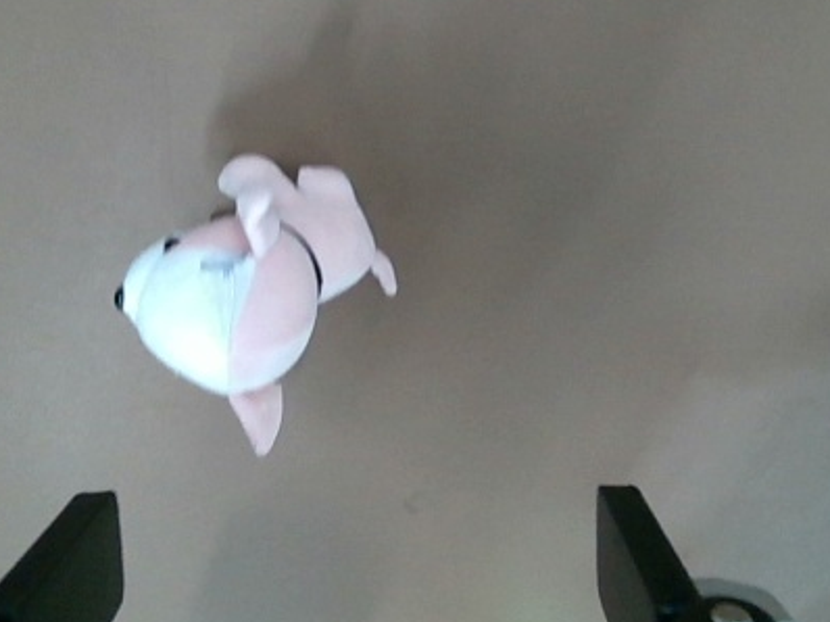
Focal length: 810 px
- How far are the fingers' ends from the pink toy near x=224, y=297?
- approx. 29.2 cm
